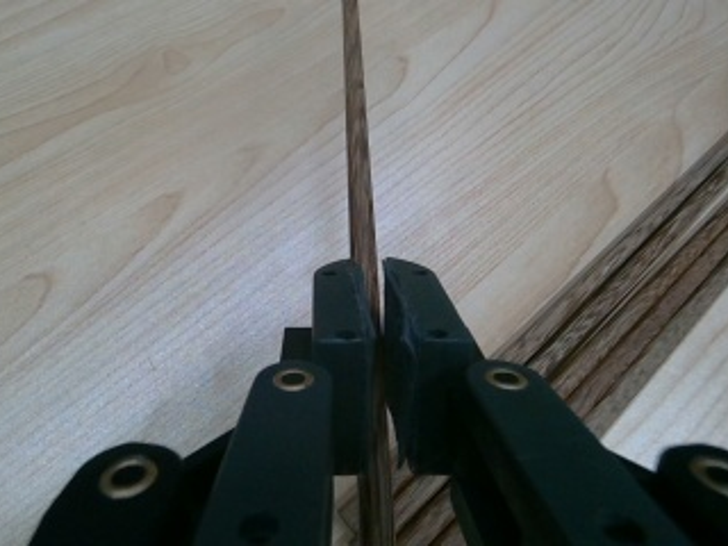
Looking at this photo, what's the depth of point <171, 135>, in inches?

approximately 7.1 in

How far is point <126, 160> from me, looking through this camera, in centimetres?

approximately 17.3 cm

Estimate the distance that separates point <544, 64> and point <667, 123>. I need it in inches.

approximately 2.2 in

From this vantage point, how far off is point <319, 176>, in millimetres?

approximately 182 mm

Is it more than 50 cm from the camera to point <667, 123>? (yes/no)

no

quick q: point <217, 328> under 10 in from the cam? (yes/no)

yes

